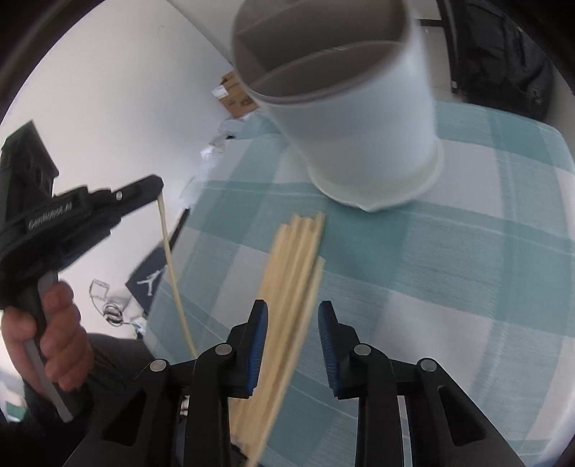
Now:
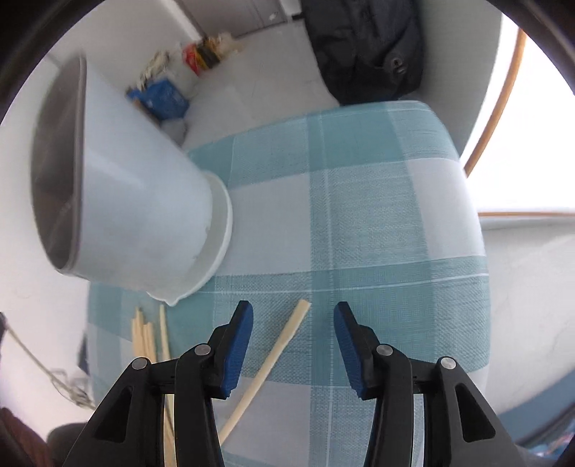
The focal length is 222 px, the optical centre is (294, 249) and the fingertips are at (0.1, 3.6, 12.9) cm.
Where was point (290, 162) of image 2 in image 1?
[478, 136]
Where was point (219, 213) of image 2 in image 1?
[436, 149]
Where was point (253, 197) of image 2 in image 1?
[452, 149]
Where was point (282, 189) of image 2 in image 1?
[475, 152]
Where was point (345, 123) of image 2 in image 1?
[513, 124]
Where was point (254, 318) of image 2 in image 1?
[453, 244]
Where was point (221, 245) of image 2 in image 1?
[430, 174]
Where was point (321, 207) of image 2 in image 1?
[505, 174]
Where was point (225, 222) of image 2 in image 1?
[437, 158]
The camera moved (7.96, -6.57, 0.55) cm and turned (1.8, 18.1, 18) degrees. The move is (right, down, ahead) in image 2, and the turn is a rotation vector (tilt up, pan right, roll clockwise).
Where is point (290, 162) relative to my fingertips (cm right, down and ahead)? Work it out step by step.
Match in image 1: (478, 136)
Lens distortion: too large to triangulate
Estimated depth ≈ 15.6 cm
Right of the camera ≈ -0.3 cm
Down from the camera ≈ -6.4 cm
From the fingertips = (right, down, depth) − fingertips = (-0.3, -6.4, 15.6) − (0.1, 3.6, 12.9) = (-0.4, -10.0, 2.7) cm
If I closed now, would that point be between the fingertips? no
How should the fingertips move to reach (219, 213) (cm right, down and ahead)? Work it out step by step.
Match in image 1: (436, 149)
Lens distortion: too large to triangulate
Estimated depth ≈ 14.6 cm
Right of the camera ≈ -5.1 cm
Down from the camera ≈ -2.4 cm
From the fingertips = (right, down, depth) − fingertips = (-5.1, -2.4, 14.6) − (0.1, 3.6, 12.9) = (-5.2, -6.0, 1.7) cm
If I closed now, would that point be between the fingertips? no
